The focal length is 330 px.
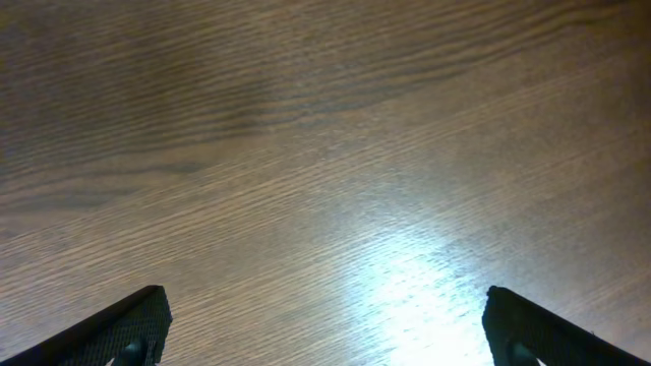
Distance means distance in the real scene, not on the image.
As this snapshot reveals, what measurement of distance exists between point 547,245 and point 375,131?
0.151m

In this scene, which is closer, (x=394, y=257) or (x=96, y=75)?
(x=96, y=75)

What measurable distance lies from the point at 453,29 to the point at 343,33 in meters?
0.069

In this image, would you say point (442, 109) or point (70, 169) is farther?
point (442, 109)

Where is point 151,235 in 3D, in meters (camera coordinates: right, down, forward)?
(-0.093, 0.029, 0.178)

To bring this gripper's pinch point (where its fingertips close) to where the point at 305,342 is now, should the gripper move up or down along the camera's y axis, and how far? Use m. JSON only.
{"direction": "down", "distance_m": 0.064}

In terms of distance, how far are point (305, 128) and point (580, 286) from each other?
0.759ft

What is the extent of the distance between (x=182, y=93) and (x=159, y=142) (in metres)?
0.029

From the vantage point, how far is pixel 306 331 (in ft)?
0.662

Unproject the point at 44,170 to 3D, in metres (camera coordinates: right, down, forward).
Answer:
(-0.140, -0.006, 0.164)

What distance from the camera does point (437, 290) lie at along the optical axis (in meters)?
0.217

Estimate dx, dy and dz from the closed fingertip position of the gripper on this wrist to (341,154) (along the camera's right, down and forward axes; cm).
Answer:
(1.1, -5.1, 9.9)

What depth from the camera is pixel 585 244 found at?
0.775 ft

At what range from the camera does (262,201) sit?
0.188 metres

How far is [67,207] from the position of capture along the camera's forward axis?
168mm

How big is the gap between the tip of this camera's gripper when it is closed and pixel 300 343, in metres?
0.126

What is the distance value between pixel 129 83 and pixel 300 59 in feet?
0.294

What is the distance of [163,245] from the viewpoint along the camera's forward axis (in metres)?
0.180

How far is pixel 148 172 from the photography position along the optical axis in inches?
6.85

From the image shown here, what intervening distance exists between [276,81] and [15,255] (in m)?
0.161

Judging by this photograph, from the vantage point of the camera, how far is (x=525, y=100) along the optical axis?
0.213m

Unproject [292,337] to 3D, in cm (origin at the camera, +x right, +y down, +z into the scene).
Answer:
(-1.8, 9.5, 20.0)

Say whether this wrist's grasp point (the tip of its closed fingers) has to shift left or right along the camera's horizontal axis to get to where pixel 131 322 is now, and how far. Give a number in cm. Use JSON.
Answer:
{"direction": "left", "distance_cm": 4.5}

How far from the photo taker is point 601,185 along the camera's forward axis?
0.765ft

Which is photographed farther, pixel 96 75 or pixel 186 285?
pixel 186 285
